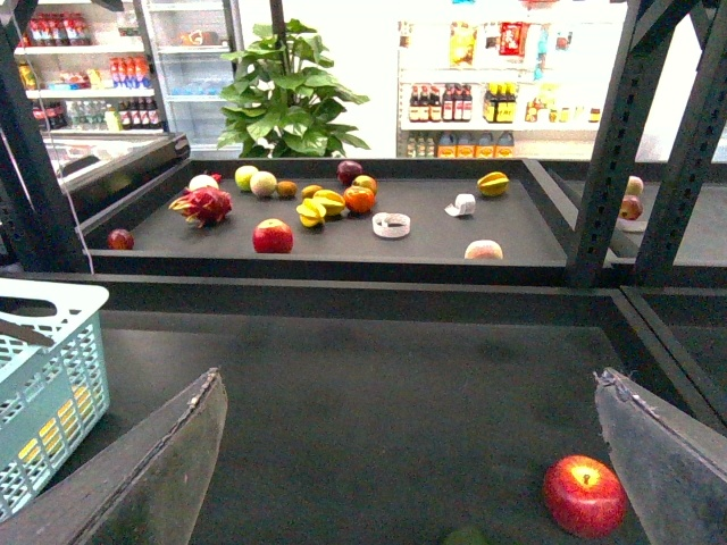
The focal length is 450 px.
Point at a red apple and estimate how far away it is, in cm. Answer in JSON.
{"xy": [274, 233], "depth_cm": 105.0}
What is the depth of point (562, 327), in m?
0.807
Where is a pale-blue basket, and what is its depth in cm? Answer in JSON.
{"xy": [53, 388], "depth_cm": 52.8}
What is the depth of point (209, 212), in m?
1.253
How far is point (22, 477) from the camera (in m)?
0.497
